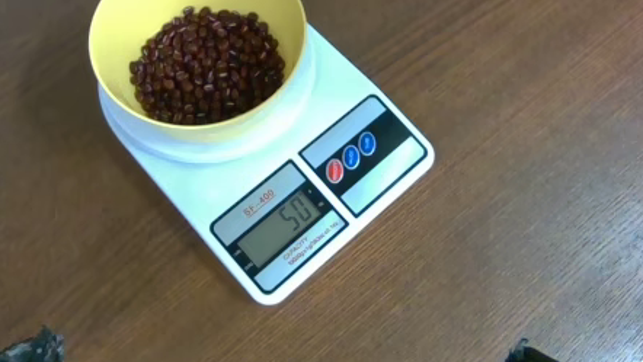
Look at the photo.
Operator: Find a scale. Give the pixel, then the depth in inches. Return JSON.
Robot: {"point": [383, 186], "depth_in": 12.1}
Operator: 7 inches — is pixel (x=118, y=285) closer than that to the camera? Return JSON.
Robot: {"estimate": false}
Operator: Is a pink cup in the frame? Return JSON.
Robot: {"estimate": false}
Operator: what depth is the bowl near (x=114, y=12) at
Report lengths in inches. Return JSON.
Robot: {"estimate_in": 10.6}
